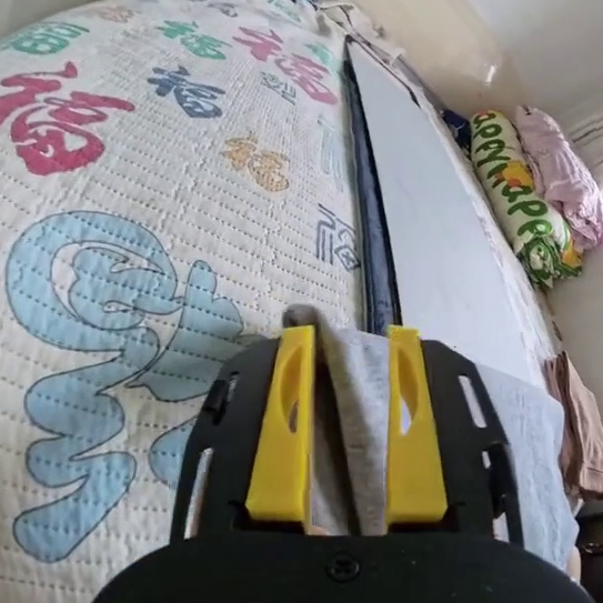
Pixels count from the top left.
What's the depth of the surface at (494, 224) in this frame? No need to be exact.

around 1029 mm

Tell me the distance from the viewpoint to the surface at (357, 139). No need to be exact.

around 409 mm

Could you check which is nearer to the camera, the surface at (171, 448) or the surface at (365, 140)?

the surface at (171, 448)

